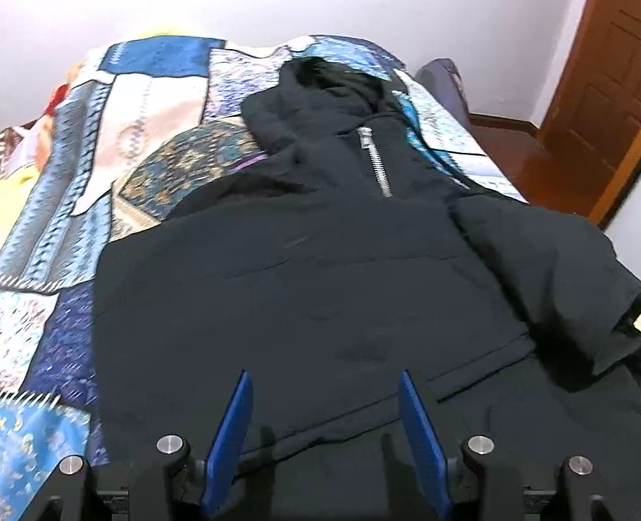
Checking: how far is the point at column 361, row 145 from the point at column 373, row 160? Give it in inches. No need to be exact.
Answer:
1 in
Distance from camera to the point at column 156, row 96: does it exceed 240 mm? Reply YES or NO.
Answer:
YES
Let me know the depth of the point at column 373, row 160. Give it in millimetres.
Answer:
347 mm
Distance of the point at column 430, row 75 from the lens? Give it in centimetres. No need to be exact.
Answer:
140 cm
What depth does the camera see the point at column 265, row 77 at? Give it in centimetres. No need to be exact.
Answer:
58 cm
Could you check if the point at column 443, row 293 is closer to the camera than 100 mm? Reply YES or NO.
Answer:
NO
